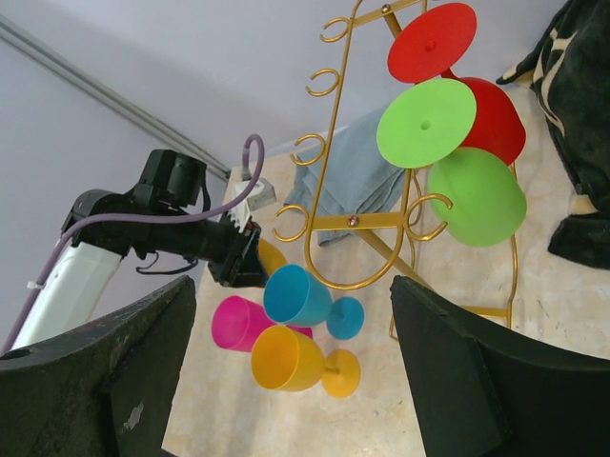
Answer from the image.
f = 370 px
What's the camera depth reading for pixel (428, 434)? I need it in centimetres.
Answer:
10.9cm
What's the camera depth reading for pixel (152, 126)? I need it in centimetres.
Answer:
91.5cm
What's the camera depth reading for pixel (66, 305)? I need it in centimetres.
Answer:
38.8cm
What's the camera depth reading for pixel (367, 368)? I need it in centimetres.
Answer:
58.1cm
